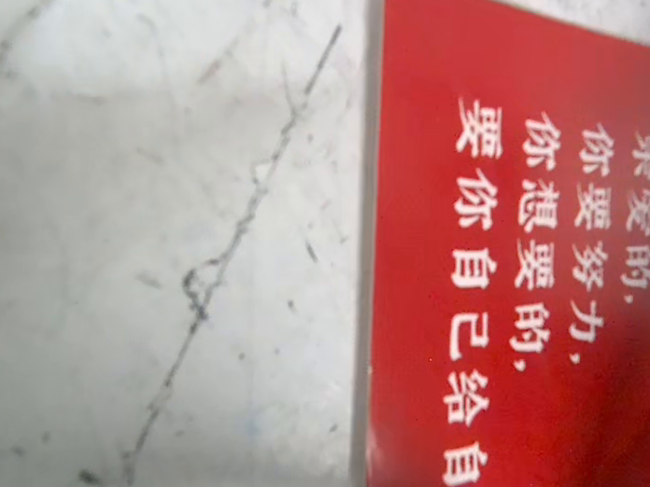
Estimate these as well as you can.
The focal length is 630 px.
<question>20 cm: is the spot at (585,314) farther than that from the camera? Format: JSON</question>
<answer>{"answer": false}</answer>
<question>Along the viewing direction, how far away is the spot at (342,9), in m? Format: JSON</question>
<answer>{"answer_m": 0.082}</answer>
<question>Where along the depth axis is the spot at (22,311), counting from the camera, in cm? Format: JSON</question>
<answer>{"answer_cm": 7.0}</answer>
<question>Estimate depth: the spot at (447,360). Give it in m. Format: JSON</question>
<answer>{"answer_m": 0.090}</answer>
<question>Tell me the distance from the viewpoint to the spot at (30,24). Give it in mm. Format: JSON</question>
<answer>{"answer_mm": 68}</answer>
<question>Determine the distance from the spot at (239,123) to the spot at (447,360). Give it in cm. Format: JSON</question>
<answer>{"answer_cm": 4.3}</answer>
